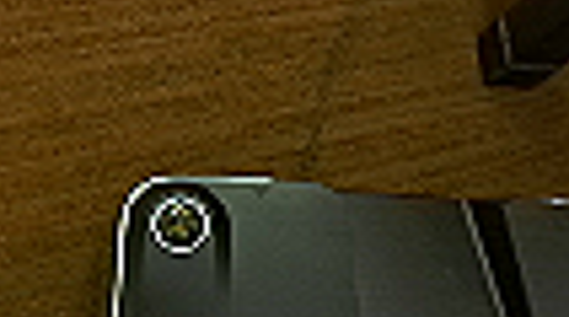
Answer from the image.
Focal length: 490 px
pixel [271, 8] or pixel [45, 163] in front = pixel [45, 163]
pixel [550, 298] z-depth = 52.9 centimetres
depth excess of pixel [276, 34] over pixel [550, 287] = 35.1 centimetres
